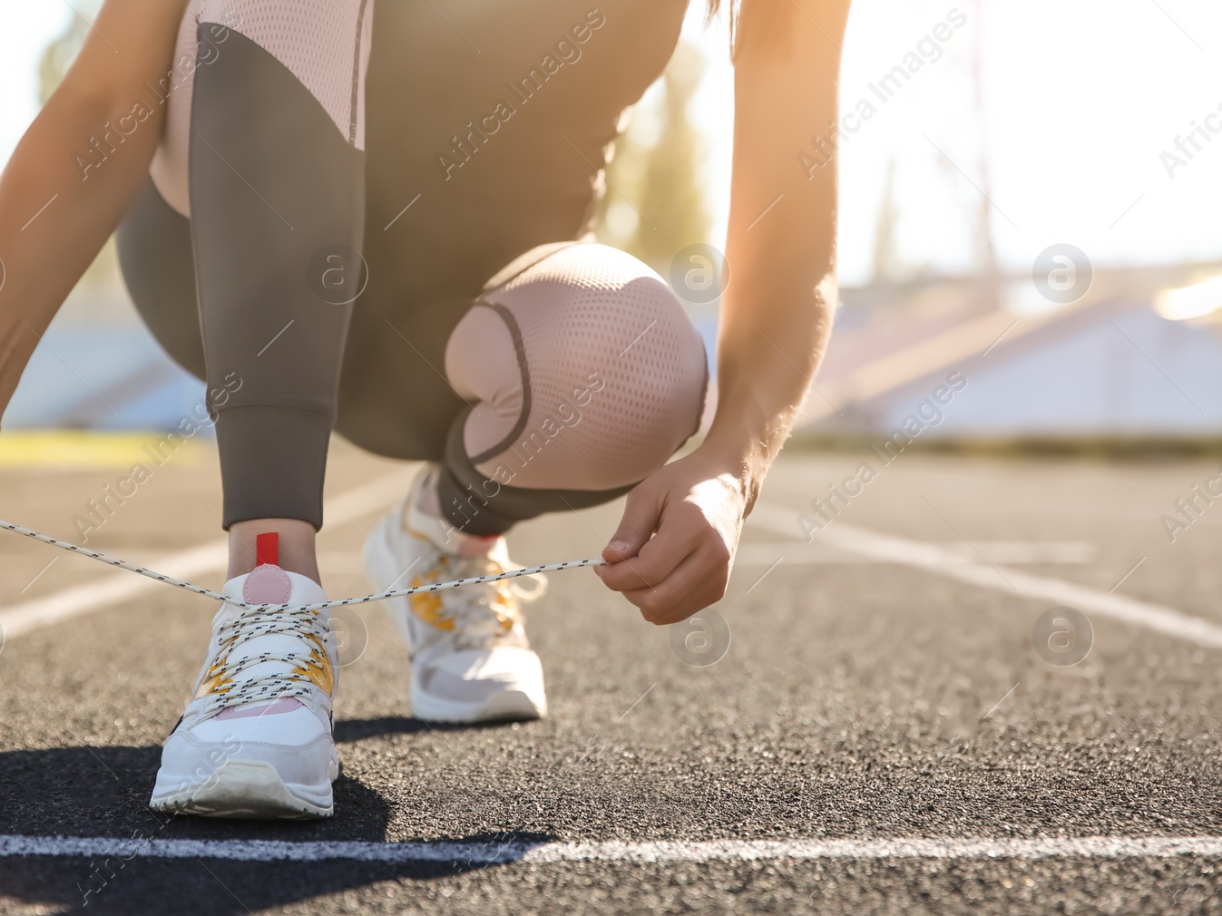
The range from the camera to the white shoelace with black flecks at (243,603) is eighty-eight centimetres.
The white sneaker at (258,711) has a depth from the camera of eighty-five centimetres.
